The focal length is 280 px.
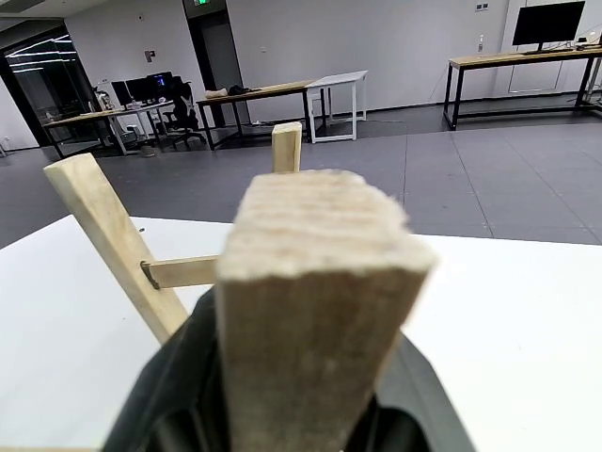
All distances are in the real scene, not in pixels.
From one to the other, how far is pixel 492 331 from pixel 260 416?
0.279m

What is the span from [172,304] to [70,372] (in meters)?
0.202

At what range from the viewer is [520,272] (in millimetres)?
309

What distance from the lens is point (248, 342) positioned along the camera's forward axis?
0.171 ft

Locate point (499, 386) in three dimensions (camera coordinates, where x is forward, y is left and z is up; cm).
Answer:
(22.7, -16.1, -11.2)

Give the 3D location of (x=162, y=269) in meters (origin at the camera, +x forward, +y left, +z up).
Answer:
(0.191, 0.091, -0.016)

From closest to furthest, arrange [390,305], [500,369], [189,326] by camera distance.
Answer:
[390,305] → [189,326] → [500,369]

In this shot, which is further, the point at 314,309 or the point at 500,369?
the point at 500,369

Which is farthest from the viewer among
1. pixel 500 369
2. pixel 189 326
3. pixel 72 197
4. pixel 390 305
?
pixel 500 369

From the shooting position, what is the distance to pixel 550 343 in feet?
0.806

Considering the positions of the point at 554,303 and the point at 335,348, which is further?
the point at 554,303

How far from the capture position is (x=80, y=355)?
0.321 meters

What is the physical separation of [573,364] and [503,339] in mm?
50

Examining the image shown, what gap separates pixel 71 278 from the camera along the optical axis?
44.1 centimetres

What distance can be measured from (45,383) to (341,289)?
39.8 cm

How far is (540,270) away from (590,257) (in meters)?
0.060

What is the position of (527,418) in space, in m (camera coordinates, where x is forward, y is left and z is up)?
(0.207, -0.168, -0.126)

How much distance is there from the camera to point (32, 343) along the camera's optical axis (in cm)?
34.9

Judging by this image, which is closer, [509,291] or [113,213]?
[113,213]

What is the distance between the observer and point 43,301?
40.8cm

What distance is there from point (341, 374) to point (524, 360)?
0.876 ft

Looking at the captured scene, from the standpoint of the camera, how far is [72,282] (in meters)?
0.434

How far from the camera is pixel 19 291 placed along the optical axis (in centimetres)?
43.9
